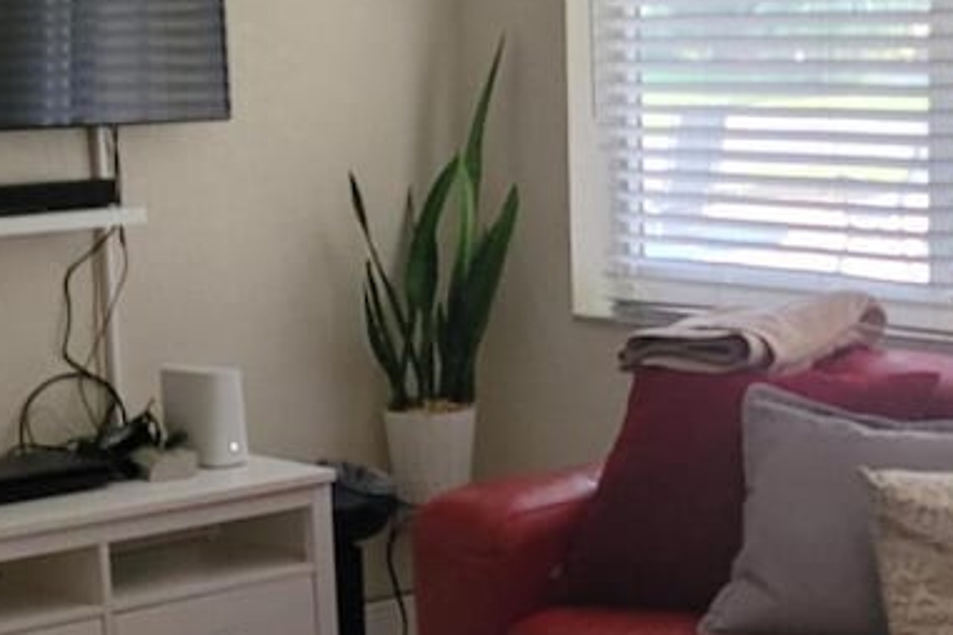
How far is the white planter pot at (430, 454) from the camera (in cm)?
513.7
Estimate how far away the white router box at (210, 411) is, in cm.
459.4
